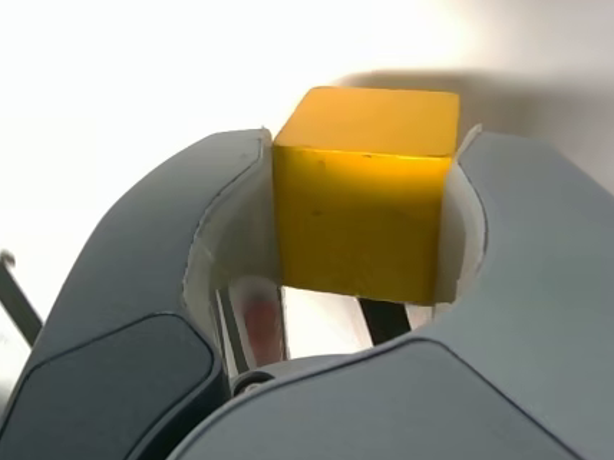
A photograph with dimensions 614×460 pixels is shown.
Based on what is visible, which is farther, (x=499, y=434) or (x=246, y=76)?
(x=246, y=76)

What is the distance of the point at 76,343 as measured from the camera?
73 millimetres

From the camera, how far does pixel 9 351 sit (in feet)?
1.025

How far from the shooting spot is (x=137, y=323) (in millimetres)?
75

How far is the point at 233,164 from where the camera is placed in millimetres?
105

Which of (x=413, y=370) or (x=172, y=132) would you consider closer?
(x=413, y=370)

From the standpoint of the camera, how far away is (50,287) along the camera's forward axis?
0.275 metres

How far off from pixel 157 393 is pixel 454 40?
145 mm

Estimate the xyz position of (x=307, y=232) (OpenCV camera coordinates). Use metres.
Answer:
(0.000, 0.000, 0.120)

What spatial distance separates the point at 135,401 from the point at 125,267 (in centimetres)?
2.4

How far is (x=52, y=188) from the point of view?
0.784ft

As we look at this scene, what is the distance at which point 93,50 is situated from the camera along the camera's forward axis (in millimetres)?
198

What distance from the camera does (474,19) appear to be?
0.545 ft

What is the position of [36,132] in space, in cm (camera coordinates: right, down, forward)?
(-11.3, -4.0, 22.4)

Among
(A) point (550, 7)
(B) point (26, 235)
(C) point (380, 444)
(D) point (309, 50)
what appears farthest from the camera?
(B) point (26, 235)

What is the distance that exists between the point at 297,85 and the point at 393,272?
9.3 centimetres

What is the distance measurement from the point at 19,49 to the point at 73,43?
0.025 metres

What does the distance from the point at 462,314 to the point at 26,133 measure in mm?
214

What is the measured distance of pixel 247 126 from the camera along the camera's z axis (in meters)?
0.202

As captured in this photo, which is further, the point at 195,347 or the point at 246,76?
the point at 246,76

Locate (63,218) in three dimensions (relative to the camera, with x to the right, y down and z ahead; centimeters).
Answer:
(-11.0, -0.5, 24.7)

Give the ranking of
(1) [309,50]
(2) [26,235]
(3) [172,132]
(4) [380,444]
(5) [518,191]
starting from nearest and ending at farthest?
(4) [380,444] → (5) [518,191] → (1) [309,50] → (3) [172,132] → (2) [26,235]
